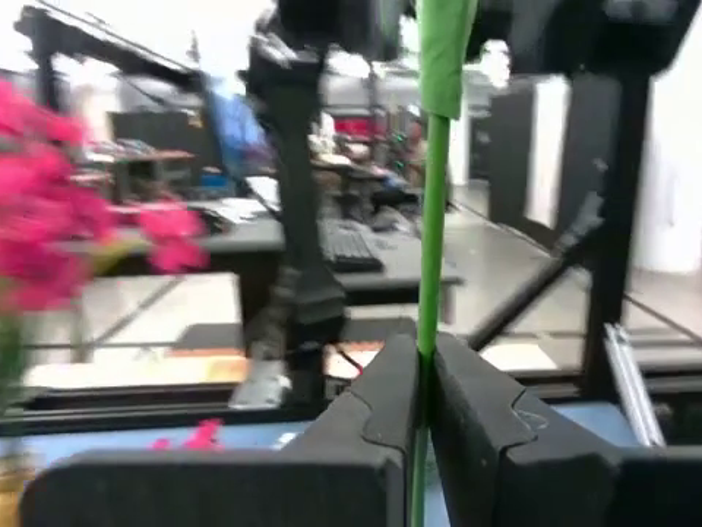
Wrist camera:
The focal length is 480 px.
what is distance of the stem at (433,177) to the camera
About 4 in from the camera.
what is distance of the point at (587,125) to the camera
About 145 in from the camera.
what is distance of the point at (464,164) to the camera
About 193 in from the camera.
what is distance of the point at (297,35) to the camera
About 9 in from the camera.
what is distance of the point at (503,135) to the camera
About 176 in from the camera.
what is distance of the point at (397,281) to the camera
About 36 in from the camera.
